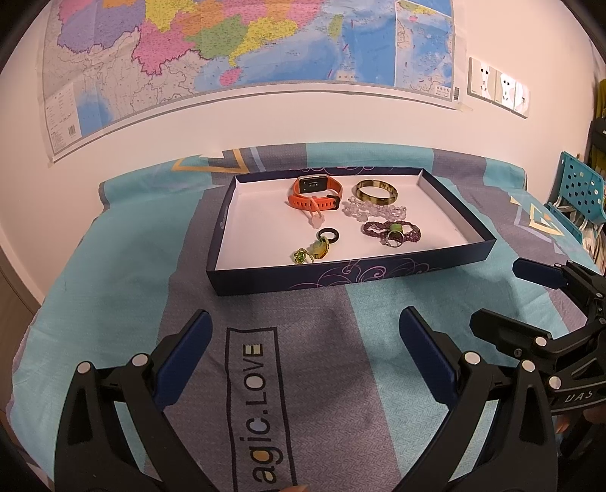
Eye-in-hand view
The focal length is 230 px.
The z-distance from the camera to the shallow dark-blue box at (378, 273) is 19.7 cm.
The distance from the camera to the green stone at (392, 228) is 24.6 cm.
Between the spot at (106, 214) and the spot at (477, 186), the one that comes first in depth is the spot at (106, 214).
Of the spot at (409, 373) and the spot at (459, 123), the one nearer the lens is the spot at (409, 373).
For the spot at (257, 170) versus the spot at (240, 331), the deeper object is the spot at (257, 170).
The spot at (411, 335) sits 9.1 cm from the camera.
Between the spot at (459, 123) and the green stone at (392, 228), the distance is 34.5 cm.
